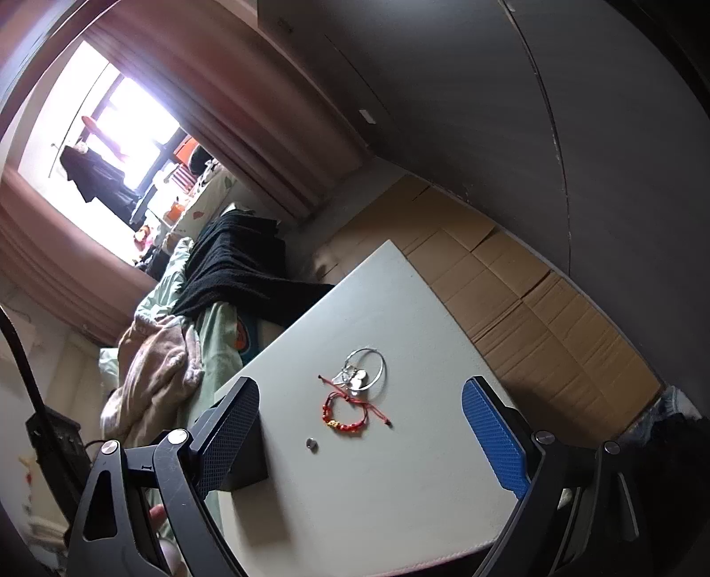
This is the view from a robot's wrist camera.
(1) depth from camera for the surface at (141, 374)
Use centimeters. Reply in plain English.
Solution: Seen from the camera, the surface at (141, 374) lies at a depth of 54.1 centimeters.
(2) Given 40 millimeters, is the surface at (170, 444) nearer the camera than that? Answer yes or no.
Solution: No
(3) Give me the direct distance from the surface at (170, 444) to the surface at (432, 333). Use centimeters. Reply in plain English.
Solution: A straight line from the surface at (170, 444) to the surface at (432, 333) would be 23.2 centimeters long.
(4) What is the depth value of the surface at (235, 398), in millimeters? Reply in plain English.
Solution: Relative to the camera, the surface at (235, 398) sits at a depth of 92 millimeters.
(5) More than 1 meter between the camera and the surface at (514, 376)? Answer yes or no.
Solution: No
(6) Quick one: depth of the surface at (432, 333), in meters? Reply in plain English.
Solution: Relative to the camera, the surface at (432, 333) sits at a depth of 0.255 meters.
